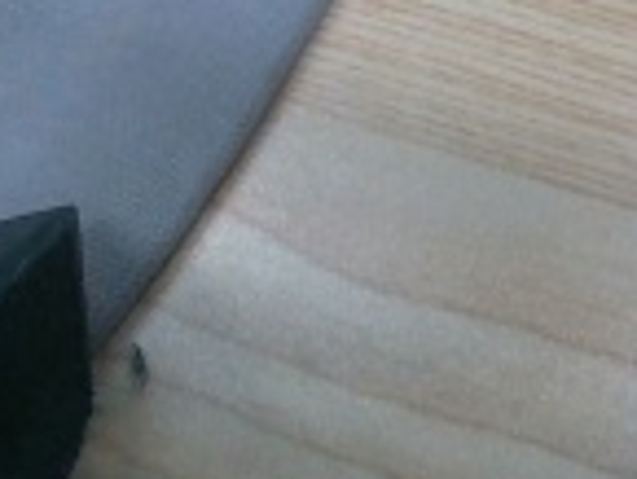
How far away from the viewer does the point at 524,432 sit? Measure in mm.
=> 100 millimeters.
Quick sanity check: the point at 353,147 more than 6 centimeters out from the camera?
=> Yes.
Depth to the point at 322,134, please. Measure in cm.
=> 11.8 centimeters.
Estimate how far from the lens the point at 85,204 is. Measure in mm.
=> 115 millimeters.
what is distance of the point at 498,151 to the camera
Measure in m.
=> 0.115 meters.
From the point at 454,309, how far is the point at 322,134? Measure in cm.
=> 2.8 centimeters.
